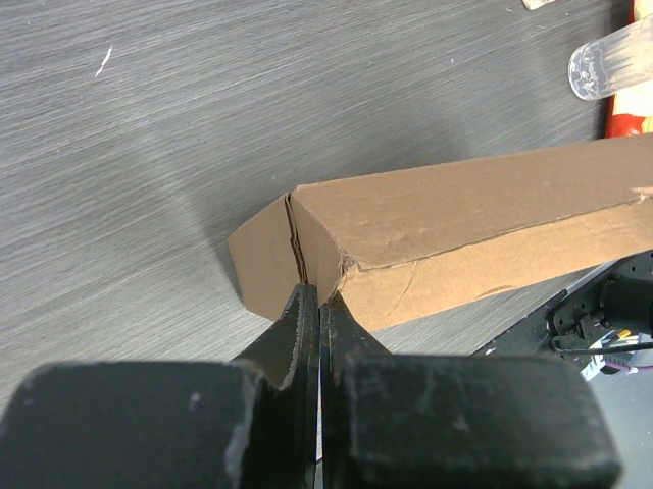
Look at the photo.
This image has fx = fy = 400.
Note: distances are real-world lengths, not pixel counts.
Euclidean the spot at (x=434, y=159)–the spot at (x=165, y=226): 25 cm.
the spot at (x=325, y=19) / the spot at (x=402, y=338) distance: 30 cm.
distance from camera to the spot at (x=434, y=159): 39 cm.
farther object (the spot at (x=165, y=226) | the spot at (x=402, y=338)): The spot at (x=402, y=338).
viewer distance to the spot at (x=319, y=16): 34 cm.
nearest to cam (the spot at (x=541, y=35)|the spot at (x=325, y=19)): The spot at (x=325, y=19).
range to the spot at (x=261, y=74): 33 cm.
